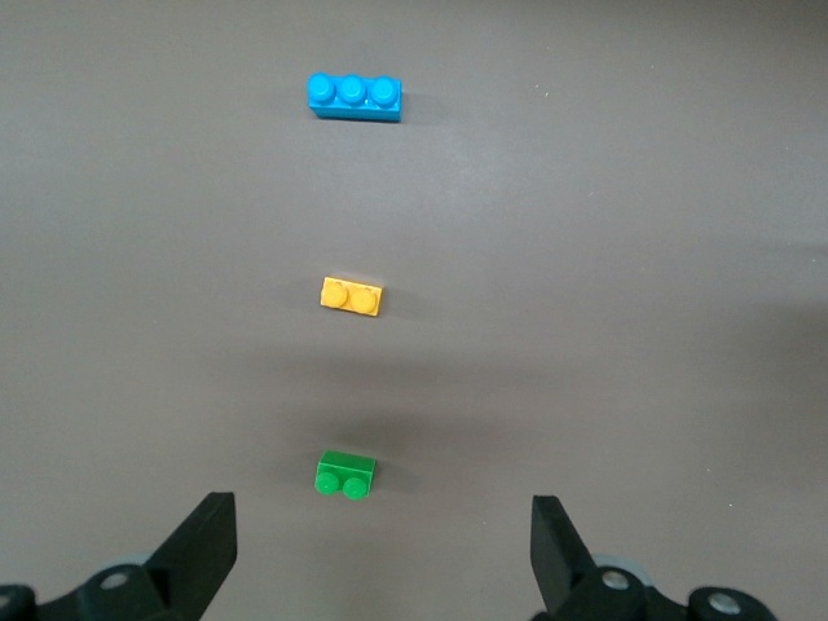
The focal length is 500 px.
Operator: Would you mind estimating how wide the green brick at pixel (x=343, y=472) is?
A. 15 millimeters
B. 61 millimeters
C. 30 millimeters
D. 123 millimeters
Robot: B
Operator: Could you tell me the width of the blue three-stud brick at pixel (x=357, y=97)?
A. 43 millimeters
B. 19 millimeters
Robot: A
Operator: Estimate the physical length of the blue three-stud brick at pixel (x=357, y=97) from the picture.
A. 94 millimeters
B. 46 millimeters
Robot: A
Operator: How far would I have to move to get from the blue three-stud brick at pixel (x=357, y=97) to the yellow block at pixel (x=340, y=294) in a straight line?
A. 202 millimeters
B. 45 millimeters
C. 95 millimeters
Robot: A
